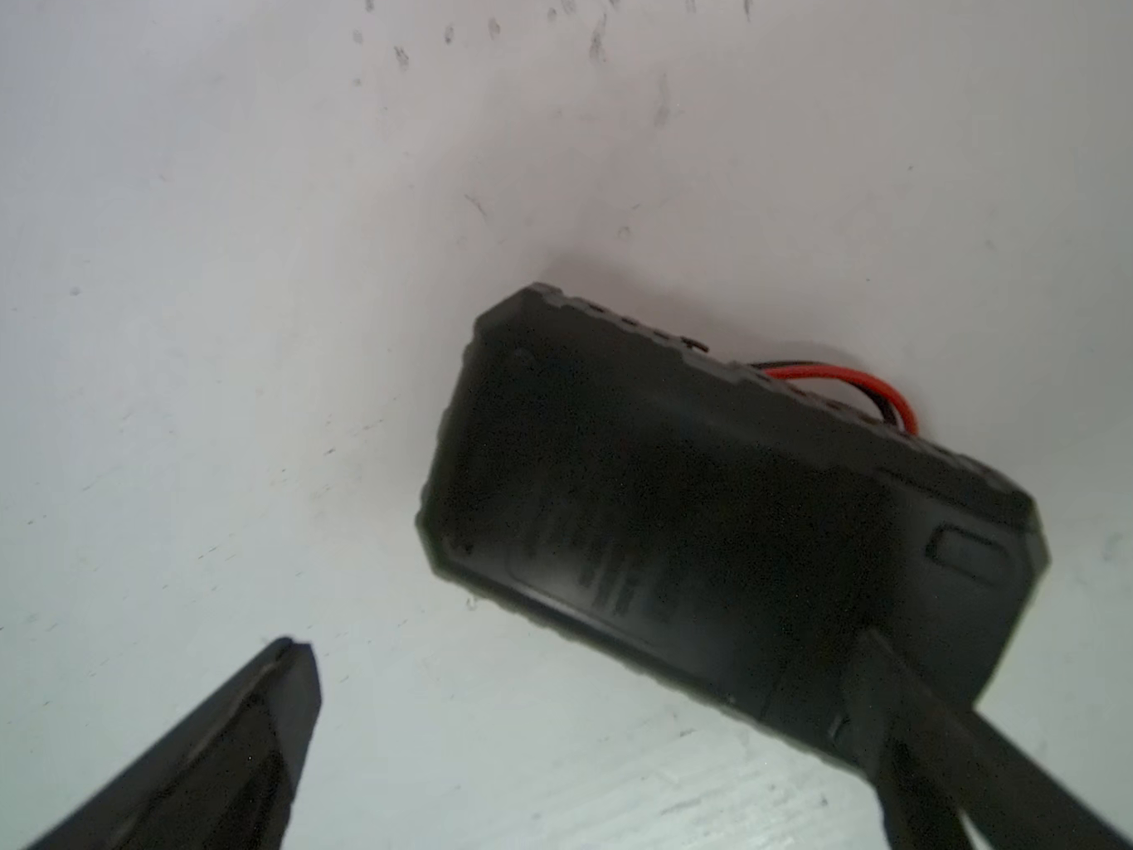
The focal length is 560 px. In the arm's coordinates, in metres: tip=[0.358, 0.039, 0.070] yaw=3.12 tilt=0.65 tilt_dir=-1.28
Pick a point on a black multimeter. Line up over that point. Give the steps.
Black multimeter: pixel (682, 510)
Spot straight below the gripper: (609, 617)
Gap right in the image ≈ 0.017 m
Gap up in the image ≈ 0.022 m
Image right, in the arm's axes = (cos(yaw), sin(yaw)) = (cos(3.12), sin(3.12)) = (-1.000, 0.022)
Image up, in the arm's axes = (-sin(yaw), cos(yaw)) = (-0.022, -1.000)
Move = gap right · image right + gap up · image up = 0.017 · (-1.000, 0.022) + 0.022 · (-0.022, -1.000) = (-0.017, -0.022) m
Target = tip + move = (0.358, 0.039) + (-0.017, -0.022) = (0.341, 0.017) m
Distance to move = √((-0.017)² + (-0.022)²) = 0.028 m
Lined up before the move (within 0.02 m)? 0.028 ≥ 0.02, so no
